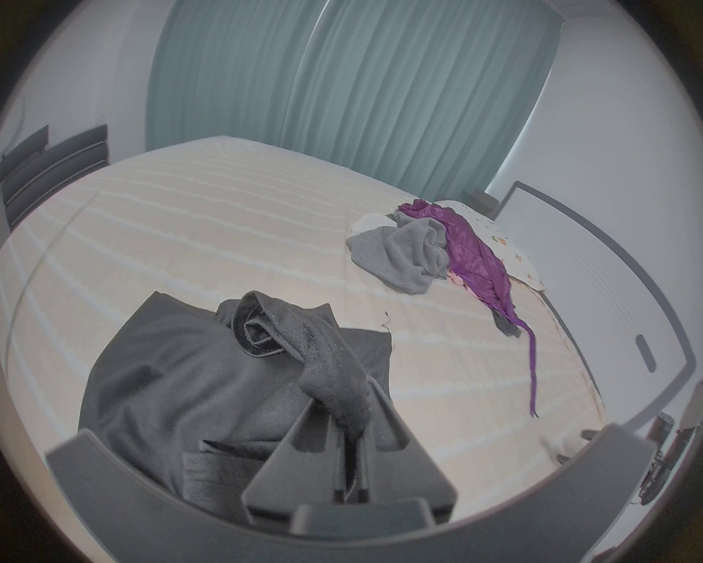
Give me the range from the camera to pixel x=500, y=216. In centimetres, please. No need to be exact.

107 cm

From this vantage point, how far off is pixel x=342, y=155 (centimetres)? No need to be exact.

127 cm

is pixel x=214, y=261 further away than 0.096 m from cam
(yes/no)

yes

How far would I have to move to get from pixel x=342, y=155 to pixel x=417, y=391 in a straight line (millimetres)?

1522 mm

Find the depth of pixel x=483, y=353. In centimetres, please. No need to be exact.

29 cm

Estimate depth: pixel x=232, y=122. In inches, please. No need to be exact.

42 in

